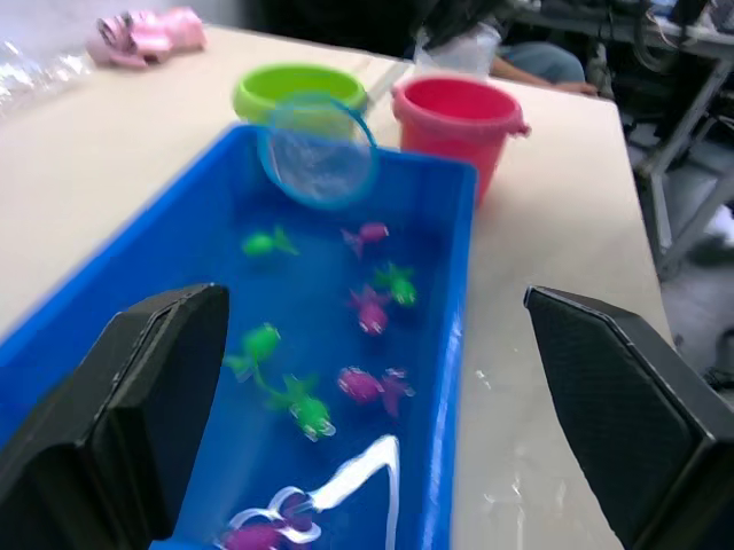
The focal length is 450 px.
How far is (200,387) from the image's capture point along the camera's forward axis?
8.0 cm

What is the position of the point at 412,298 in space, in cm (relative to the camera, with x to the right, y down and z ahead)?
(3.4, 1.6, 30.5)

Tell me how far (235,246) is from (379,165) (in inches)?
4.99

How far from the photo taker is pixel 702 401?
59 mm

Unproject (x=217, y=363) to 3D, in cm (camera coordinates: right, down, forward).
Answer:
(-3.0, 1.8, 9.3)

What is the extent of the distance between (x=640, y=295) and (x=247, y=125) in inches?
14.06

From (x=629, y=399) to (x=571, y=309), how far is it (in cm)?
2.0

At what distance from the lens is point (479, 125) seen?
38.1cm

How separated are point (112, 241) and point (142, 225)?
0.02m

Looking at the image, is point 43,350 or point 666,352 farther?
point 43,350

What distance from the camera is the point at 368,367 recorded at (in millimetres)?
264

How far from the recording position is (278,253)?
1.115ft

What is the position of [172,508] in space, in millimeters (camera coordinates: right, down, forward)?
(-29, 36, 68)

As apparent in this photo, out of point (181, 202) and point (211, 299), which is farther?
point (181, 202)

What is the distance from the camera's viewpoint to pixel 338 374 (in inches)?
10.19

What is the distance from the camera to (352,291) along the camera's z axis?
12.30 inches

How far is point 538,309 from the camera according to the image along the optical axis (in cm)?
9.7

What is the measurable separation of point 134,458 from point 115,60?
80.9 centimetres

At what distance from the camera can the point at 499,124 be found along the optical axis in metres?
0.39

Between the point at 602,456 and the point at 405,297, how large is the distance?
0.754 feet

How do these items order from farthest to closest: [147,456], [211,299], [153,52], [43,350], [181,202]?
[153,52]
[181,202]
[43,350]
[211,299]
[147,456]

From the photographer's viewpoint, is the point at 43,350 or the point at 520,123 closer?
the point at 43,350

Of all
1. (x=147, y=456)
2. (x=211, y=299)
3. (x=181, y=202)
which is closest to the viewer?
(x=147, y=456)
